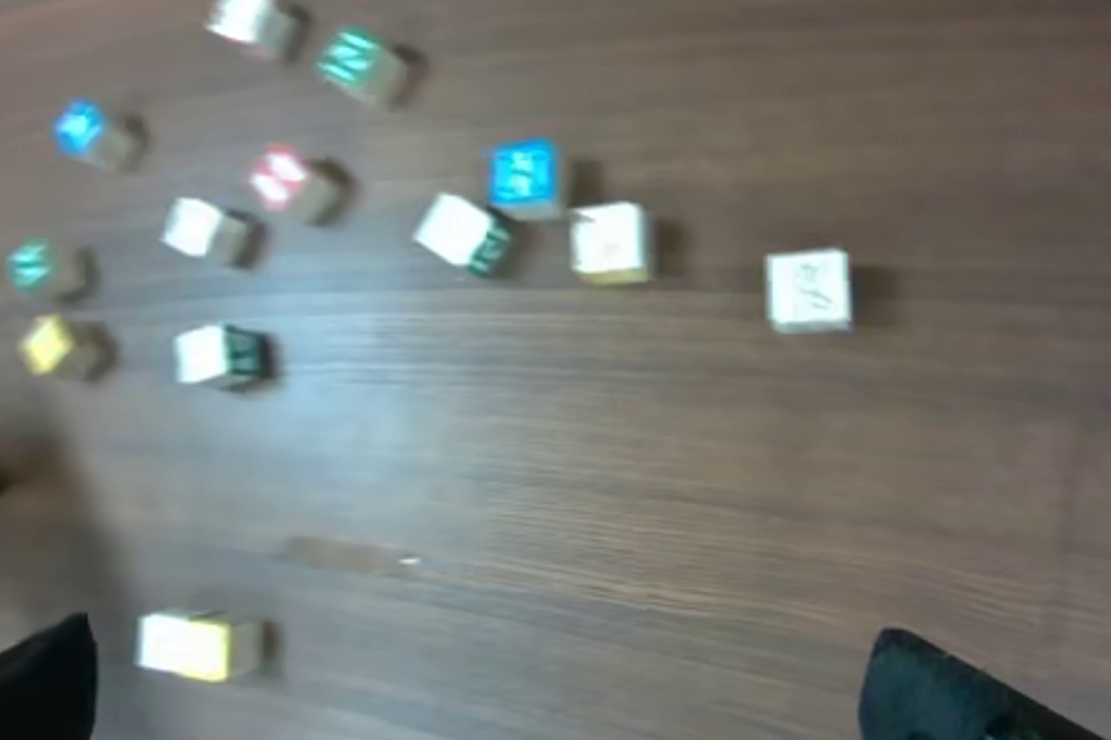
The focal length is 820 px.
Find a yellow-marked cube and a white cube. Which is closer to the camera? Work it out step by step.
Yellow-marked cube: at (204, 648), depth ≈ 44.3 cm
White cube: at (806, 274), depth ≈ 34.4 cm
Comparison: 34.4 < 44.3
Answer: white cube
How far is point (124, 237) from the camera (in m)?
0.548
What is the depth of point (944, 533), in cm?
33.9
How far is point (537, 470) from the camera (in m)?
0.412
